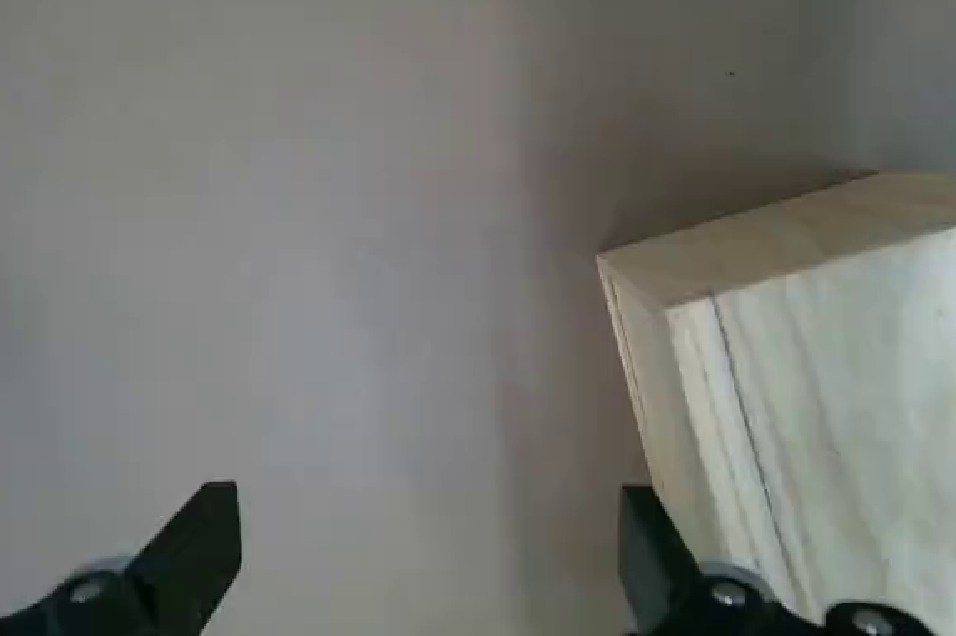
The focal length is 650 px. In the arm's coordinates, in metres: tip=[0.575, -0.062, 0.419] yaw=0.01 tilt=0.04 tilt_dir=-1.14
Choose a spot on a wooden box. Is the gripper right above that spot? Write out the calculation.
Wooden box: at (808, 341)
Going straight down, the gripper lands at: (459, 266)
Error right in the image ≈ 0.205 m
Error up in the image ≈ -0.017 m
Image right, in the arm's axes = (cos(yaw), sin(yaw)) = (cos(0.01), sin(0.01)) = (1.000, 0.010)
Image up, in the arm's axes = (-sin(yaw), cos(yaw)) = (-0.010, 1.000)
Move = error right × image right + error up × image up = 0.205 × (1.000, 0.010) + (-0.017) × (-0.010, 1.000) = (0.205, -0.015) m
Target = tip + move = (0.575, -0.062) + (0.205, -0.015) = (0.780, -0.077) m
Length of the move = √(0.205² + (-0.015)²) = 0.206 m
Lined up (within 0.02 m)? 0.206 ≥ 0.02, so no
